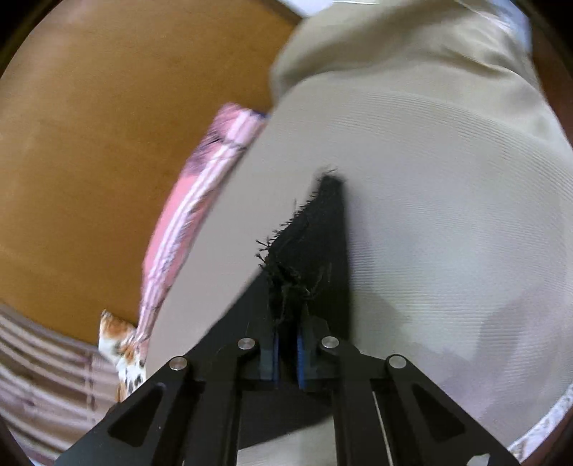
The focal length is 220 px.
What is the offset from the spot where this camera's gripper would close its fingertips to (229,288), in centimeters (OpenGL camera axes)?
(-8.9, -3.4, -20.4)

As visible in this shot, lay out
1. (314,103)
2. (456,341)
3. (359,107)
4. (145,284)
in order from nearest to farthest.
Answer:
(456,341) < (359,107) < (314,103) < (145,284)

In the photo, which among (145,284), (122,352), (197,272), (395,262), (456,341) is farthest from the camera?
(122,352)

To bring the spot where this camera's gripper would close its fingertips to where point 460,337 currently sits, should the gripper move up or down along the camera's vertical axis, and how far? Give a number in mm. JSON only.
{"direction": "down", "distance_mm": 23}

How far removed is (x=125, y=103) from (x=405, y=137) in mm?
658

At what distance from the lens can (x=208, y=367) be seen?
0.216ft

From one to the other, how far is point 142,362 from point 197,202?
86.9cm

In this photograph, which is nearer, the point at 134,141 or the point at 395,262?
the point at 395,262

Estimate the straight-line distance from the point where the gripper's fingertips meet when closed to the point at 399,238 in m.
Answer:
0.100

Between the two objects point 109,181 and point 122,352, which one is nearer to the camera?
point 109,181

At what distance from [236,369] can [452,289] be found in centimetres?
13.6

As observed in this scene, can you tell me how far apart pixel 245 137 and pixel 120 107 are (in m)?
0.398

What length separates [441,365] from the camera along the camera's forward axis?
0.100 metres

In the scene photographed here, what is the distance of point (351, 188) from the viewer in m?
0.210

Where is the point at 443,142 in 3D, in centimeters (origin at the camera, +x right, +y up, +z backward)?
(13.7, 8.6, -14.0)

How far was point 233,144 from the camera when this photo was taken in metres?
0.443

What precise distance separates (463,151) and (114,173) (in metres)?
0.779

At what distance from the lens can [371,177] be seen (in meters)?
0.194

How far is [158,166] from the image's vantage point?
55.4 centimetres

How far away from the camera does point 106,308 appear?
0.793 metres

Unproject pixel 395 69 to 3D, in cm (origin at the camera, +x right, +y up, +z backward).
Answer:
(19.5, 30.4, -26.0)

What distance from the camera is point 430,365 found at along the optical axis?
10.6 centimetres

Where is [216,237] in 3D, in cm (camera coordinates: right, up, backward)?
(-13.9, 1.2, -43.5)

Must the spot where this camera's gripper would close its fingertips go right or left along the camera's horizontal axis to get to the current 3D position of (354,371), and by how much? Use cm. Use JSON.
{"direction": "right", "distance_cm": 2.1}

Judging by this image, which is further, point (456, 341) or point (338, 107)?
point (338, 107)

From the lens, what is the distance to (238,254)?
34.0 cm

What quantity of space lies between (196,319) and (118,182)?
0.499 m
